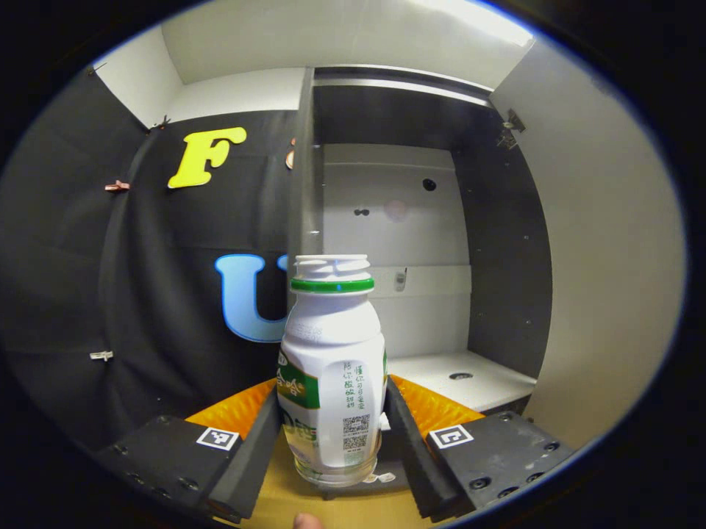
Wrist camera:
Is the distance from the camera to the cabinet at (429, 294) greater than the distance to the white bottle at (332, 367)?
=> Yes
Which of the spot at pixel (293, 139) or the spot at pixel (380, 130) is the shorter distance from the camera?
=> The spot at pixel (380, 130)
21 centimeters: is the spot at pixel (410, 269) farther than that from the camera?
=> Yes
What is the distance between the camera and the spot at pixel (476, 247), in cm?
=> 48.6 centimeters
